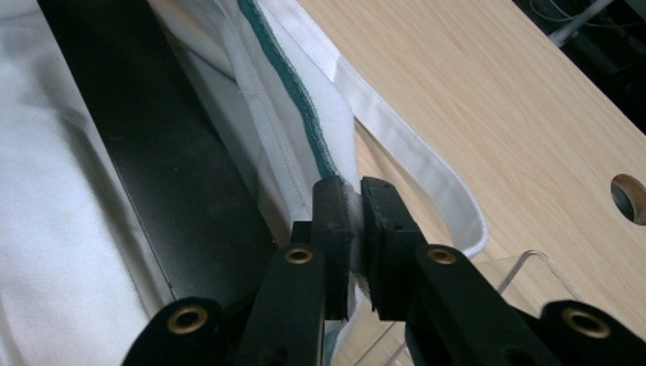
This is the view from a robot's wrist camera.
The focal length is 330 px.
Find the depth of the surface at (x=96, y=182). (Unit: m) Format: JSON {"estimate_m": 0.174}
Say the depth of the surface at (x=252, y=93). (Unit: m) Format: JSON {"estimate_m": 0.168}
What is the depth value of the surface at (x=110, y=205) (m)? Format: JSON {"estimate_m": 0.172}
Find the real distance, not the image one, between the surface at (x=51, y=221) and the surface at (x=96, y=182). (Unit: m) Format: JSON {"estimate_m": 0.028}
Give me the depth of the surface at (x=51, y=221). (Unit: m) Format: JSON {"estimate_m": 0.165}
